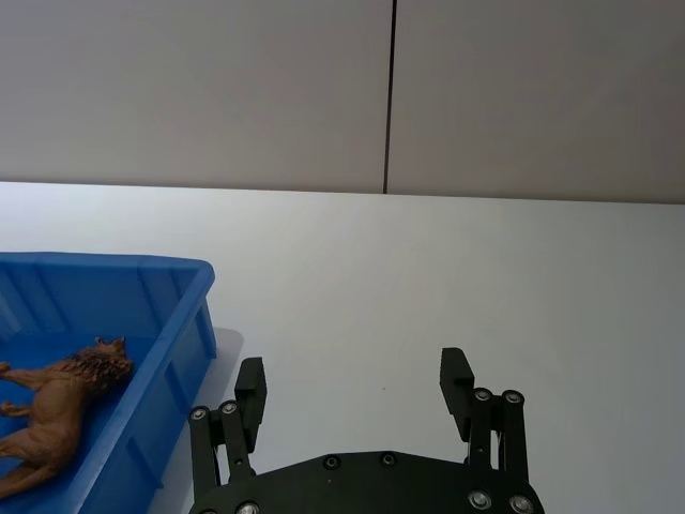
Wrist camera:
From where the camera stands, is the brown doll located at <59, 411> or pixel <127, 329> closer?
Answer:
the brown doll located at <59, 411>
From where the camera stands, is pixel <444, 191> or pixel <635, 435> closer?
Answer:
pixel <635, 435>
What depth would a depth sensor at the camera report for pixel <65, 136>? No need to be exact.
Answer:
51 centimeters
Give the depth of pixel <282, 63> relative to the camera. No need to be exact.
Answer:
44 centimeters
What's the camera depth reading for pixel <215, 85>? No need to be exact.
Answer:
46 centimeters
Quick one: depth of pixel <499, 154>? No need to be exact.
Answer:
48 centimeters
